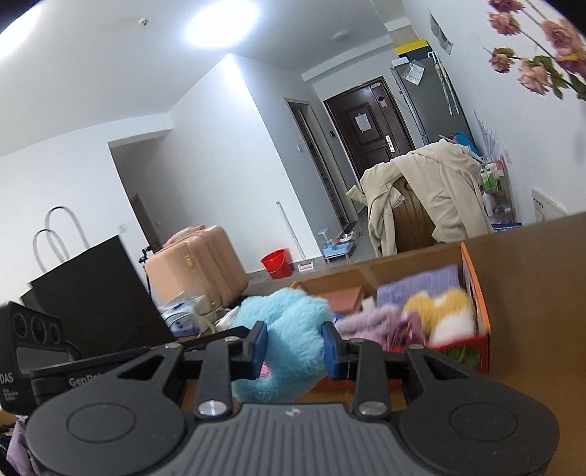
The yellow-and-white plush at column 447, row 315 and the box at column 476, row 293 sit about 4.3 centimetres from each other.
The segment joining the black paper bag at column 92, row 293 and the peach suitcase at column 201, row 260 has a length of 32.1 centimetres.
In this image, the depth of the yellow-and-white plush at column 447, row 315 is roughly 27.5 centimetres.
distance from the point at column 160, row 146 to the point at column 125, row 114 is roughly 88.0 centimetres
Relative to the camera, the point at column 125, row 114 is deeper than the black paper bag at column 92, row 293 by 204.4 centimetres.
